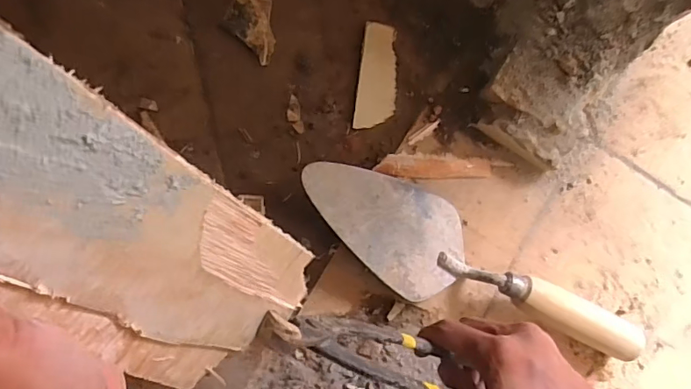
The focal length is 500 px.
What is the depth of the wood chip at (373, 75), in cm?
44.6
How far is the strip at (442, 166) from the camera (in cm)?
45.0
